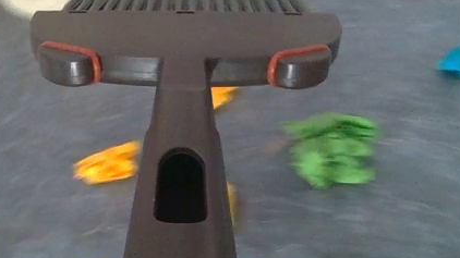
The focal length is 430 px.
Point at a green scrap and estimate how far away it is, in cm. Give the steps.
Position in the image: (331, 150)
Endpoints: (329, 113), (337, 183)
Size in pixels = √((337 - 329)² + (183 - 113)²) = 70 px
Real size ≈ 4.8 cm
Distance = focal length · real size / size in pixels = 430 · 4.8 / 70 = 29.5 cm
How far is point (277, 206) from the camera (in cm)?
30.0
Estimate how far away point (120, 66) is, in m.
0.172
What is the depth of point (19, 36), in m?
0.593
